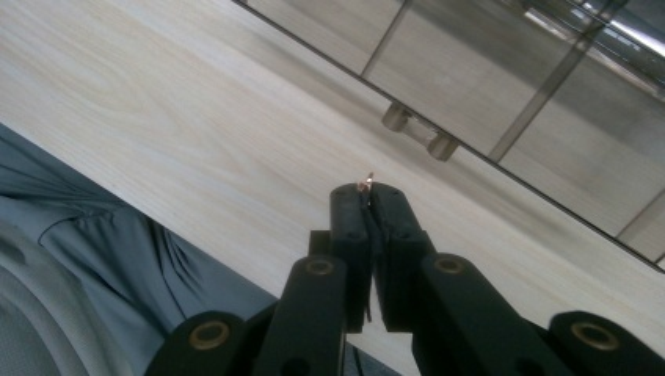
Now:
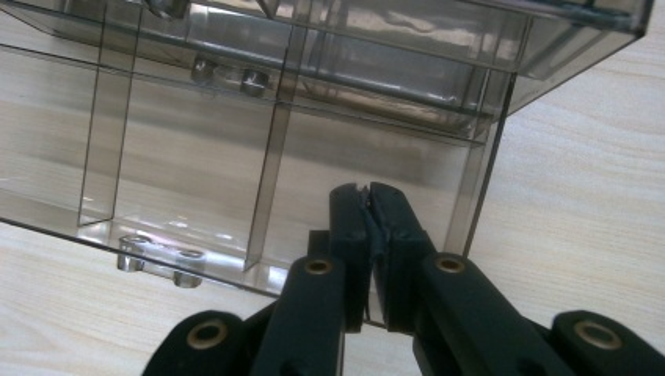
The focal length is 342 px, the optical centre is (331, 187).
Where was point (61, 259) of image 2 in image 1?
[268, 98]
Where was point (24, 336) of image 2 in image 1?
[217, 153]
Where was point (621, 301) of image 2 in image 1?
out of view
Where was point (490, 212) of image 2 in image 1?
out of view
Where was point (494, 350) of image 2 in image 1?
on the gripper
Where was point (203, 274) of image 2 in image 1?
[454, 153]
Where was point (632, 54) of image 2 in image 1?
out of view
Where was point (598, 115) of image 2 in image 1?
out of view
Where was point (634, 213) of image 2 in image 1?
out of view
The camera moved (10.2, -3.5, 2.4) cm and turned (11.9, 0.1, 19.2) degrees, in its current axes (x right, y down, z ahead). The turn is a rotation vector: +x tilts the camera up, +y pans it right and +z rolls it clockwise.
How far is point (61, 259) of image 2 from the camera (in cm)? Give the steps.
Match in image 1: (268, 98)
Lens distortion: small
Without the rotation = (268, 98) rotated by (-11.9, -0.1, -19.2) degrees = (255, 195)
Disparity in x = 255 - 61 = 194 px
Pixels from centre = 255 - 331 = -76 px
Depth = (focal length * move right - pixels from centre * move ahead) / disparity = (342 * 10.2 - (-76) * 2.4) / 194 = (3488.4 - (-182.4)) / 194 = 3670.8 / 194 = 18.9 cm
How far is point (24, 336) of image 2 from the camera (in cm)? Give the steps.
Match in image 1: (217, 153)
Lens distortion: small
Without the rotation = (217, 153) rotated by (-11.9, -0.1, -19.2) degrees = (222, 263)
Disparity in x = 222 - 24 = 198 px
Pixels from centre = 222 - 331 = -109 px
Depth = (focal length * move right - pixels from centre * move ahead) / disparity = (342 * 10.2 - (-109) * 2.4) / 198 = (3488.4 - (-261.6)) / 198 = 3750 / 198 = 18.9 cm
